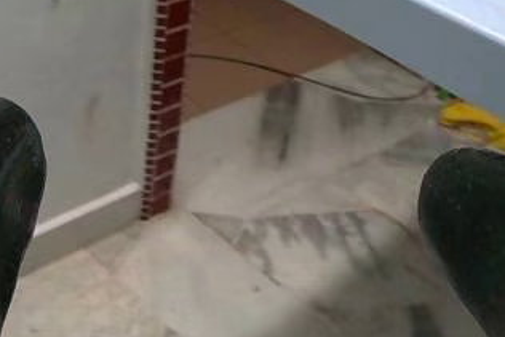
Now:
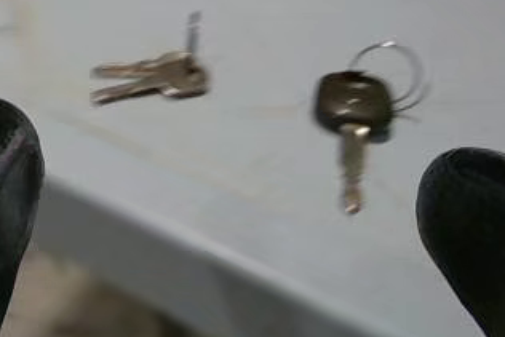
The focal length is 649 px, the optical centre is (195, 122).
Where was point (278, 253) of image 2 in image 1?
out of view
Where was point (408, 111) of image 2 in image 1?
out of view
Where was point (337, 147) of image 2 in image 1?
out of view
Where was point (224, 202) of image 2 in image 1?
out of view
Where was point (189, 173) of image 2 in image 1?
out of view
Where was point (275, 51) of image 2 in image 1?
out of view
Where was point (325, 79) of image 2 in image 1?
out of view
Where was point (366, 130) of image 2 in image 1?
out of view
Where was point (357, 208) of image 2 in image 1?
out of view
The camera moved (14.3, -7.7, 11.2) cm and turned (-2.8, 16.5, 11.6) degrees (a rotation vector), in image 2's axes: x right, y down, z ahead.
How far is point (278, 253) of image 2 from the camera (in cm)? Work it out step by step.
Same point in image 1: out of view, so can't triangulate
Depth by eye ≈ 20.7 cm
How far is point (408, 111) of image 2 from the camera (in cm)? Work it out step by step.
Same point in image 1: out of view, so can't triangulate
Depth by eye ≈ 28.2 cm
